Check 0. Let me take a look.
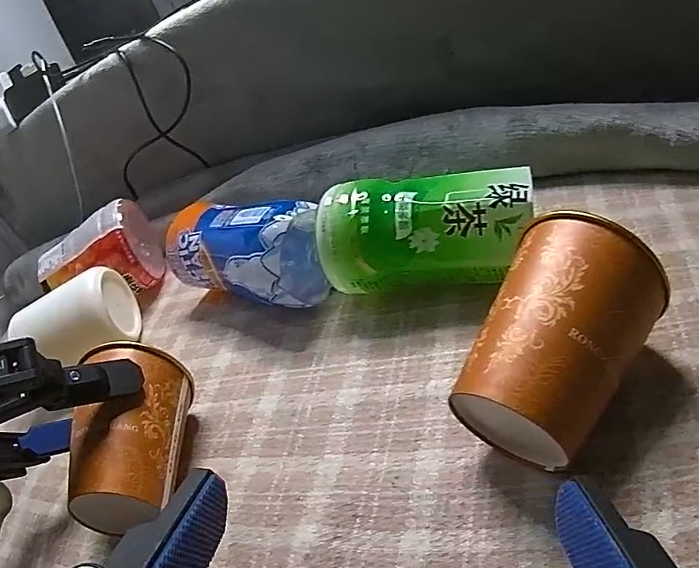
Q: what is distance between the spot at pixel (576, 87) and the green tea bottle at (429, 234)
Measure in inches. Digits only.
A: 7.5
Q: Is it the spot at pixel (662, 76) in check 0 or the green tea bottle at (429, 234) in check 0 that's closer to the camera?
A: green tea bottle at (429, 234) in check 0
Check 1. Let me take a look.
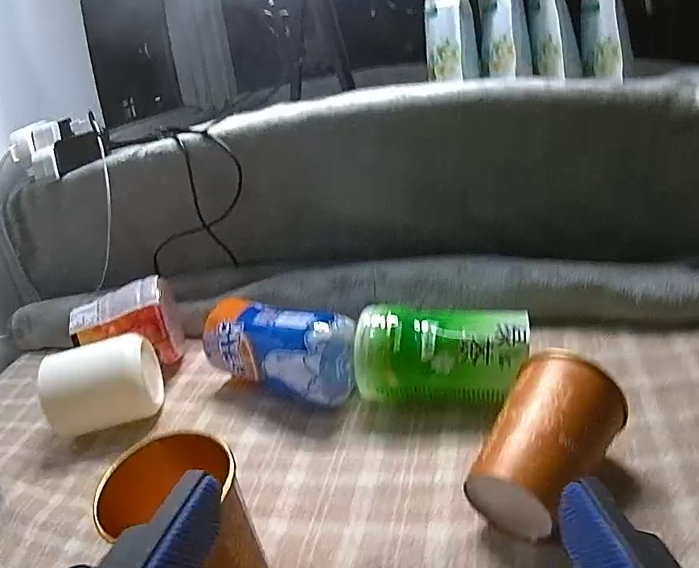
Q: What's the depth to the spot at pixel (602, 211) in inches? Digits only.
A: 15.5
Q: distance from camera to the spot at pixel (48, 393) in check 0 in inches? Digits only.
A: 7.0
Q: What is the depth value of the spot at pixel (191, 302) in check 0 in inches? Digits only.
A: 14.6
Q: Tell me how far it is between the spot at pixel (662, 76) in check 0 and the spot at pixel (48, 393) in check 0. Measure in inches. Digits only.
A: 16.6
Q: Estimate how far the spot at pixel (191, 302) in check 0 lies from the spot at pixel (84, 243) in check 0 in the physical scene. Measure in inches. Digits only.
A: 4.2
